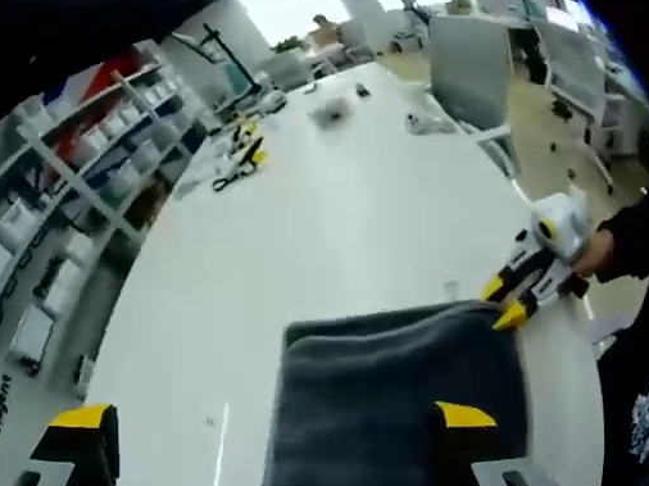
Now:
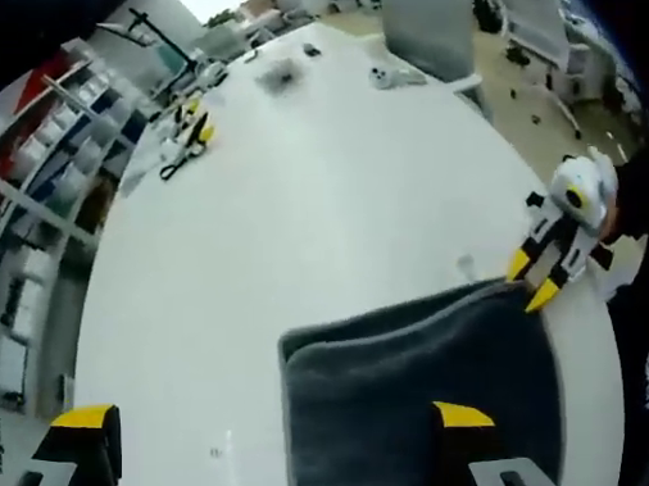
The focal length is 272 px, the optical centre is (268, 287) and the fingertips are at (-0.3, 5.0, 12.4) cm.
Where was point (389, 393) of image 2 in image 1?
[365, 384]
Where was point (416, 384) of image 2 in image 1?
[391, 381]
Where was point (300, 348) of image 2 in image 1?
[299, 338]
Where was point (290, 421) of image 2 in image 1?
[281, 399]
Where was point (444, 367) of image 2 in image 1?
[419, 369]
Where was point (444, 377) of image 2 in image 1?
[418, 378]
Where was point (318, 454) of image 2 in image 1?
[298, 433]
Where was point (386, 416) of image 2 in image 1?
[360, 405]
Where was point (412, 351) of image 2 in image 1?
[389, 352]
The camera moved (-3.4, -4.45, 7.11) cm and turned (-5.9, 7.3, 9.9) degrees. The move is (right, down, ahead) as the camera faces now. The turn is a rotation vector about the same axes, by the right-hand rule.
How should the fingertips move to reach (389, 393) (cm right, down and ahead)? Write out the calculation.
Match in image 1: (365, 384)
Lens distortion: too large to triangulate
Depth ~ 25.1 cm
Right of the camera ~ 12.7 cm
Down from the camera ~ 11.1 cm
Offset = (right, down, depth) - fingertips = (12.7, 11.1, 25.1) - (-0.3, 5.0, 12.4) = (13.0, 6.1, 12.7) cm
Would closing now pinch that exact spot? no
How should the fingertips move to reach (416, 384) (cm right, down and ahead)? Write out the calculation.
Match in image 1: (391, 381)
Lens distortion: too large to triangulate
Depth ~ 24.0 cm
Right of the camera ~ 15.3 cm
Down from the camera ~ 10.0 cm
Offset = (right, down, depth) - fingertips = (15.3, 10.0, 24.0) - (-0.3, 5.0, 12.4) = (15.6, 5.0, 11.6) cm
Would closing now pinch that exact spot? no
